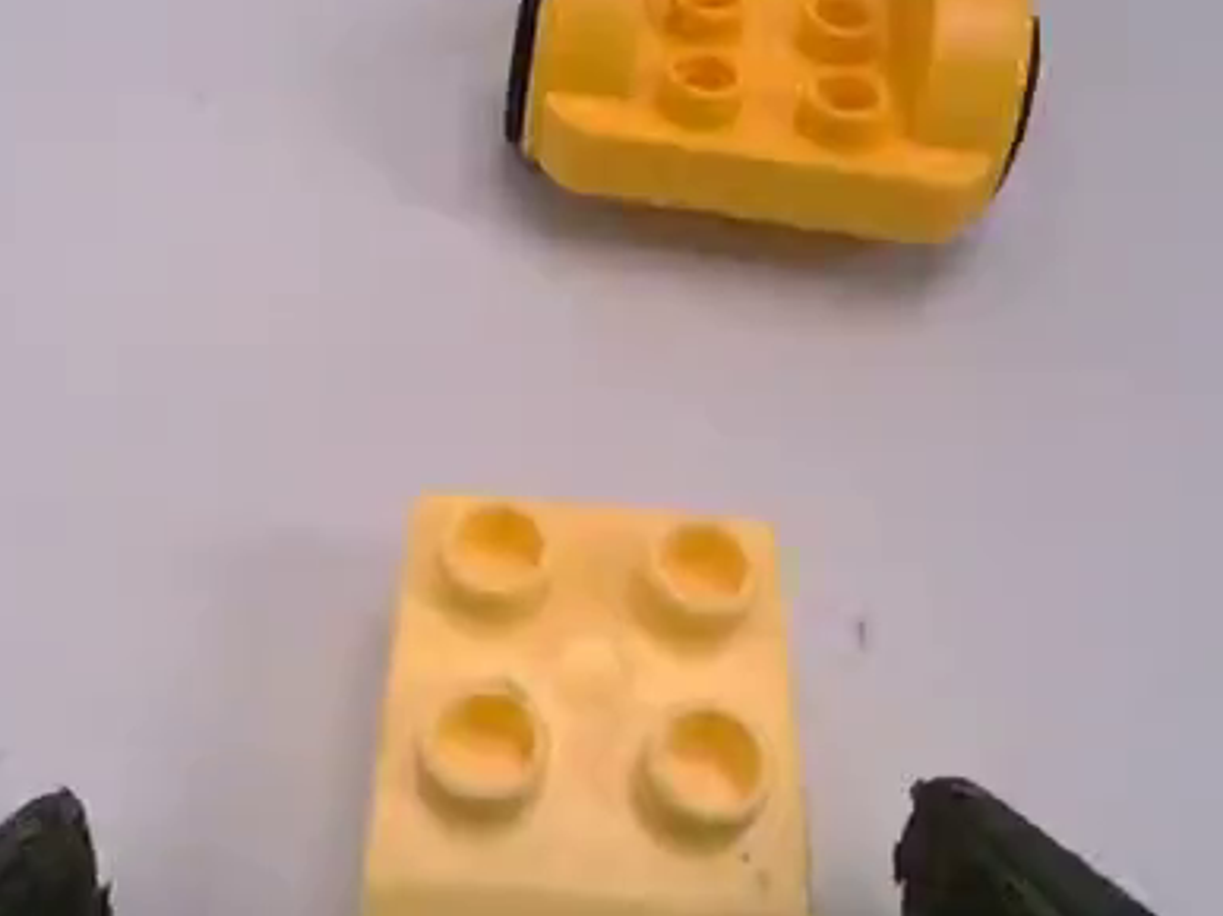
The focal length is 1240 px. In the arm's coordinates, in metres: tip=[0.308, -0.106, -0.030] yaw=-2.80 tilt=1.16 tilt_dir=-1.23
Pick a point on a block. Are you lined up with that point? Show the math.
Block: pixel (595, 661)
Where the gripper would land if lowered vertically: (504, 854)
Gap right in the picture ≈ 0.007 m
Gap up in the picture ≈ 0.007 m
Picture right, in the arm's axes = (cos(yaw), sin(yaw)) = (cos(-2.80), sin(-2.80)) = (-0.942, -0.335)
Picture up, in the arm's axes = (-sin(yaw), cos(yaw)) = (0.335, -0.942)
Move = gap right × picture right + gap up × picture up = 0.007 × (-0.942, -0.335) + 0.007 × (0.335, -0.942) = (-0.004, -0.009) m
New position = tip + move = (0.308, -0.106) + (-0.004, -0.009) = (0.304, -0.115) m
Length of the move = √((-0.004)² + (-0.009)²) = 0.010 m
Lined up (within 0.02 m)? 0.010 < 0.02, so yes
